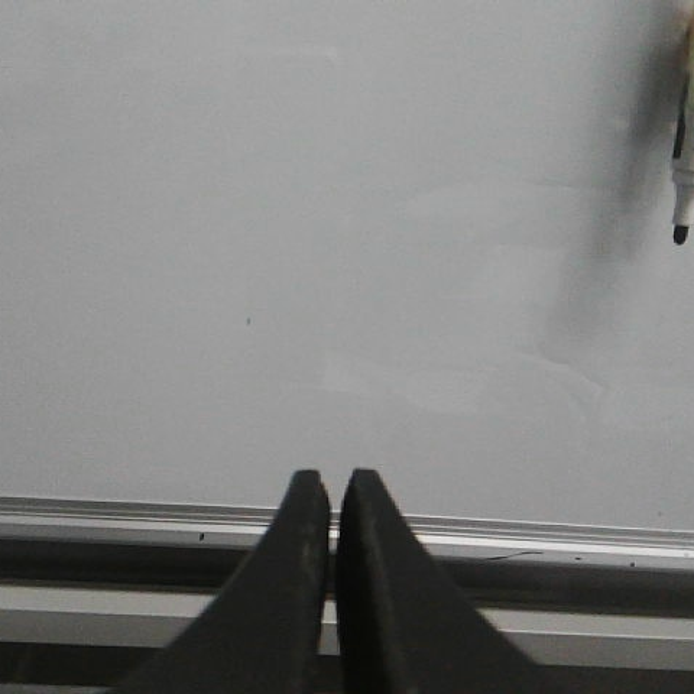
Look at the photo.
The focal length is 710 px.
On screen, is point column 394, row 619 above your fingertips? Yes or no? No.
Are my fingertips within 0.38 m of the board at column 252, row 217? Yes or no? Yes.
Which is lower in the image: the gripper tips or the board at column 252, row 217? The gripper tips.
